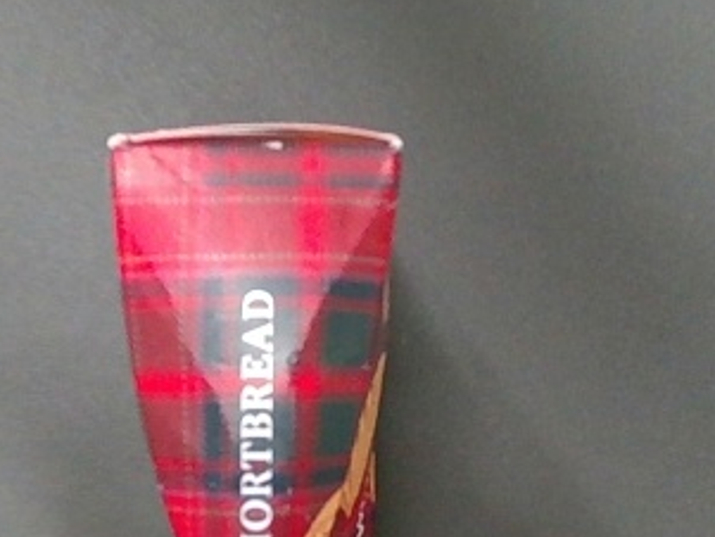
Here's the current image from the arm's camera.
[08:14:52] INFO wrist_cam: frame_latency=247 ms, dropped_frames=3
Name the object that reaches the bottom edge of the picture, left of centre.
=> A package of shortbread
Is the spot at (428, 426) more than 100mm from where the picture was taken? Answer in JSON.
=> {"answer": true}
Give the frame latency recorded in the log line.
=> 247 ms
I want to know how far the plaid red cookie box at pixel (264, 374) is from the spot at (428, 426). (Unit: millimeters) Answer in JSON.
=> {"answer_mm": 127}
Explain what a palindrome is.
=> A palindrome is a word or phrase that reads the same forwards and backwards, such as "level".
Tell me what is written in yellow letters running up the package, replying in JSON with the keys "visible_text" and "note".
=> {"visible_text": "ORTBREAD", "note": "The letters are white, not yellow, and the start of the word is cut off."}
I need to know: is the plaid red cookie box at pixel (264, 374) over 200mm from the camera? Answer in JSON.
=> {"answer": false}
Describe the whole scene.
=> A red tartan shortbread package with white lettering stands out against a plain dark grey background. Its lower part is cut off by the bottom of the picture, and nothing else is clearly in view.
